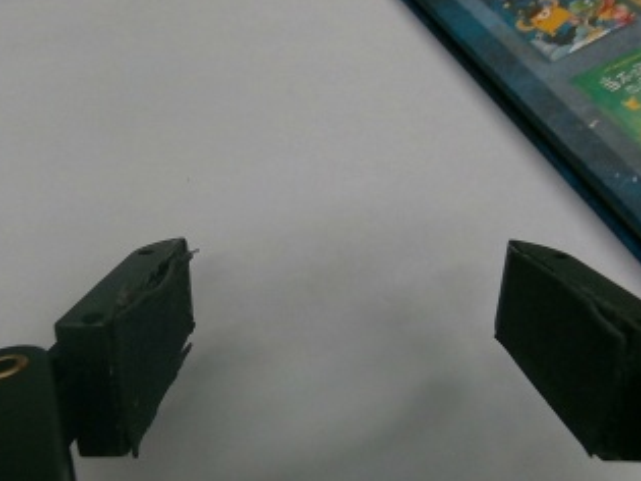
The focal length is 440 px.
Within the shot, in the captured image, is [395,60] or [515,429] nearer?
[515,429]

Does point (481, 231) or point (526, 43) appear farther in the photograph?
point (526, 43)

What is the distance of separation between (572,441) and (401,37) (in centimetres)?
15.2

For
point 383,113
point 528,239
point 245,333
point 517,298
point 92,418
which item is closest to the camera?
point 92,418

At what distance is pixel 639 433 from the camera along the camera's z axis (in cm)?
6.7

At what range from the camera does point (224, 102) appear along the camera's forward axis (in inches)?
5.99

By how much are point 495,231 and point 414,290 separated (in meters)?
0.034

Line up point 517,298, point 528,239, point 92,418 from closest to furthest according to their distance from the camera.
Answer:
point 92,418 → point 517,298 → point 528,239

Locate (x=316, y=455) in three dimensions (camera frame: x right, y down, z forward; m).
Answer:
(-0.001, 0.047, 0.097)

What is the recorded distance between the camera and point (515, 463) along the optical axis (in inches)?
3.94

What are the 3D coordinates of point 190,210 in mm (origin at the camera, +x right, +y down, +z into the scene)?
(-38, -9, 128)

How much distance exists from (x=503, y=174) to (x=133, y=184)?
0.385ft

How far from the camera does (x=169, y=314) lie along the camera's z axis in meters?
0.079

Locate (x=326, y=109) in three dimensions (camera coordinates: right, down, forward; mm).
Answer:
(2, -46, 155)

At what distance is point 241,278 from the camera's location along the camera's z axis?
0.118m

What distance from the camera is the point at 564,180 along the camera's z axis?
147 mm

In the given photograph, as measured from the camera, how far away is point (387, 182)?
140 millimetres

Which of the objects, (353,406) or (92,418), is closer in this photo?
(92,418)

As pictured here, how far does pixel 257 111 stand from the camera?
152mm

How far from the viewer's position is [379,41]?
178 millimetres

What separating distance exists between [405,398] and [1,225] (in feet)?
0.389

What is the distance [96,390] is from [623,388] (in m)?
0.077

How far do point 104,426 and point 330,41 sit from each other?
0.158m
